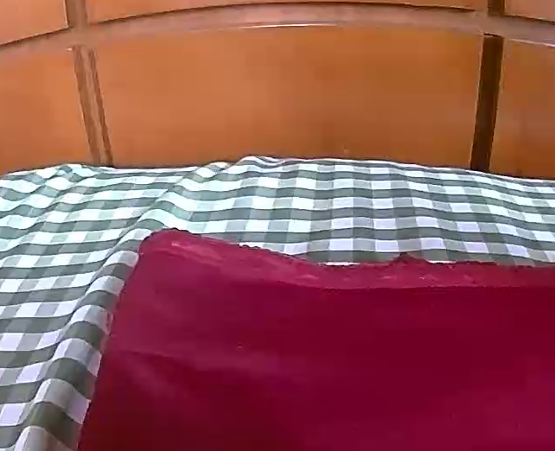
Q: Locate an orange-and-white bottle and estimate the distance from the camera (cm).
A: This image doesn't seem to have an orange-and-white bottle in it.
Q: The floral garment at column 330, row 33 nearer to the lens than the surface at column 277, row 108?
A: I can't spot any floral garment.
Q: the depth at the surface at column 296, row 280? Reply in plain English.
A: Looks like 23.4 centimeters.
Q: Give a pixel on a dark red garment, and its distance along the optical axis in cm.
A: column 481, row 385, 18.0 centimeters
